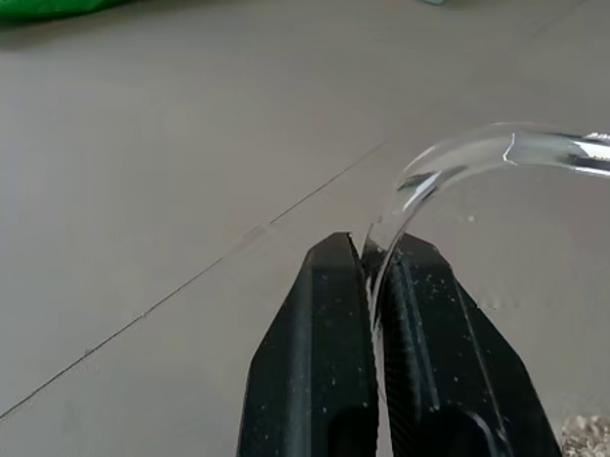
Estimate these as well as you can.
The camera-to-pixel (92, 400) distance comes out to 132 millimetres.
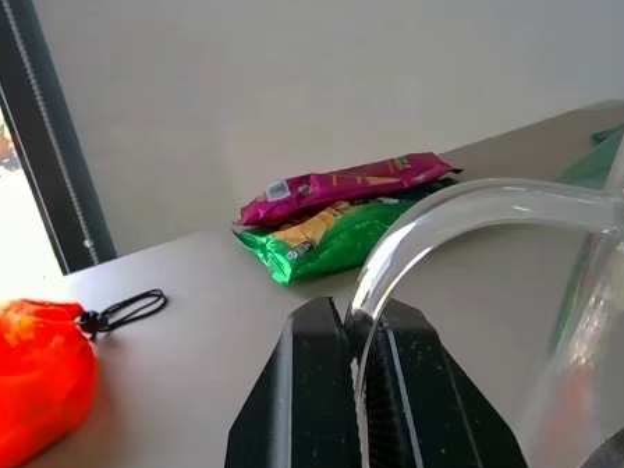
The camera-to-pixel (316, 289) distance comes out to 399 millimetres.
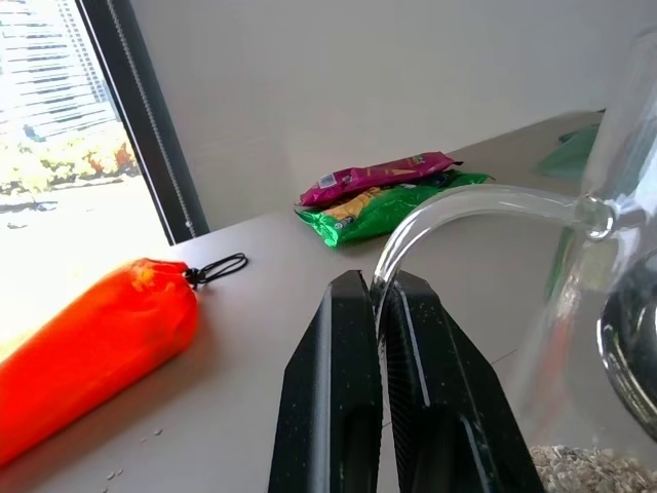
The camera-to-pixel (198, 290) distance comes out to 395 millimetres.
